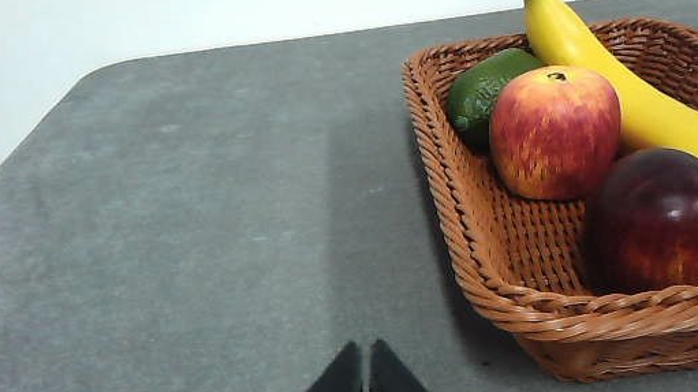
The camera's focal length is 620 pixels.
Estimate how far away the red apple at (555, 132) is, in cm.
33.3
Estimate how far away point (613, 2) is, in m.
0.683
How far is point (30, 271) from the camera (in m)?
0.369
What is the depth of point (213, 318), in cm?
31.5
